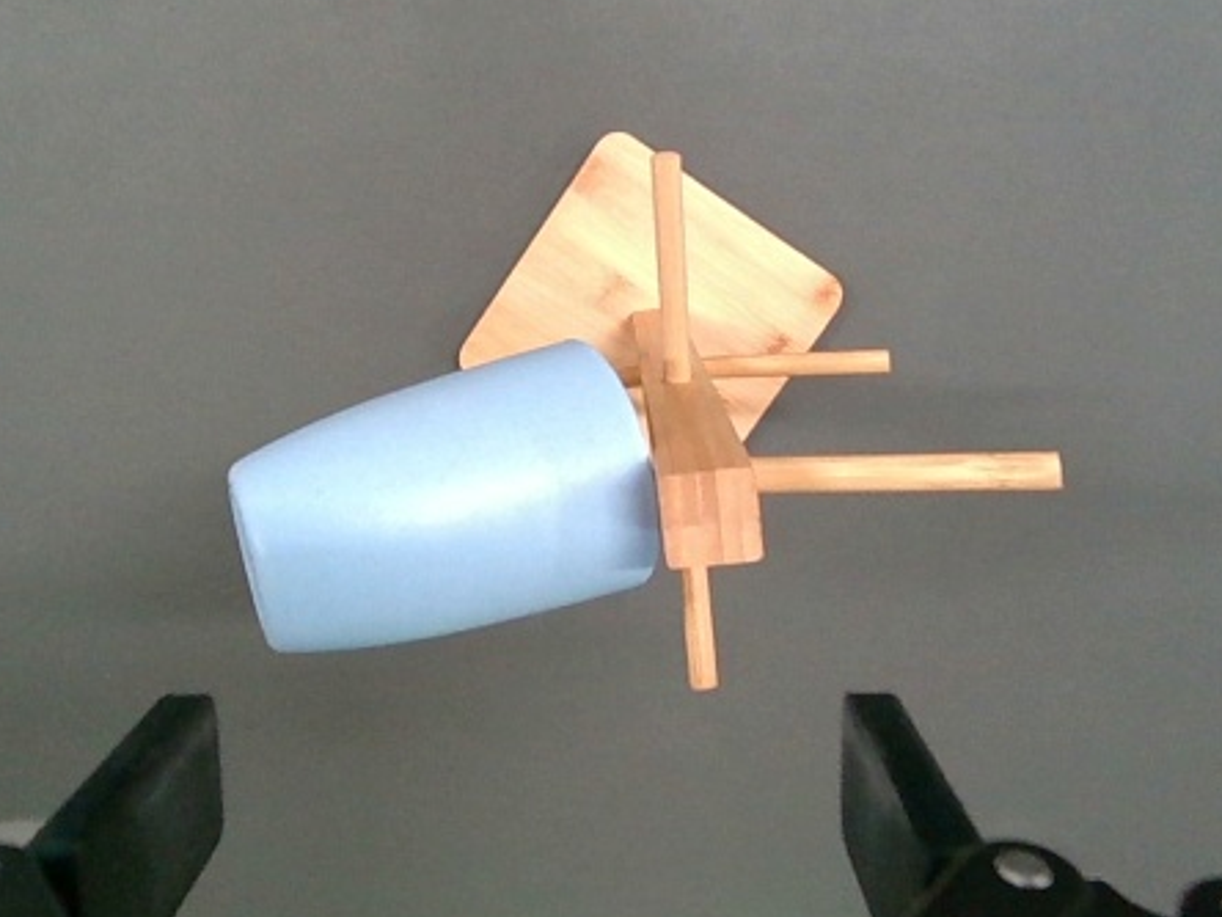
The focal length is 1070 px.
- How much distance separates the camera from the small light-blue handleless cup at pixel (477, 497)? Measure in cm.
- 28.4 centimeters
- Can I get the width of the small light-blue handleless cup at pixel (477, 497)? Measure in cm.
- 6.9 centimeters
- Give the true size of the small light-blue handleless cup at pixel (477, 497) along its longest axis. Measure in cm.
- 11.0 centimeters
